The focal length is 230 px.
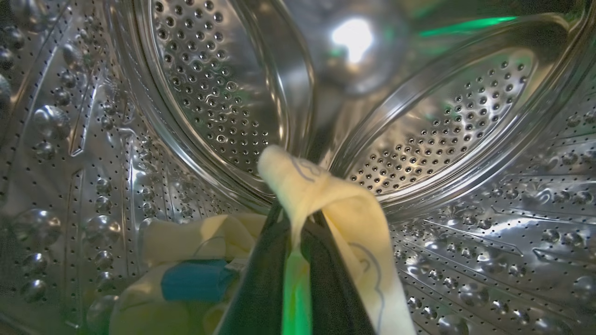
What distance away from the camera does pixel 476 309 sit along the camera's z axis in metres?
0.166

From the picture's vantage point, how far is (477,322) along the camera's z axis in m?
0.159

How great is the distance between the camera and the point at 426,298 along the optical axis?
191 mm

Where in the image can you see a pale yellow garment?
(326, 195)

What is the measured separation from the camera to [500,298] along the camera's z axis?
160 mm

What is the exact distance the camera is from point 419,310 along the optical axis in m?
0.187
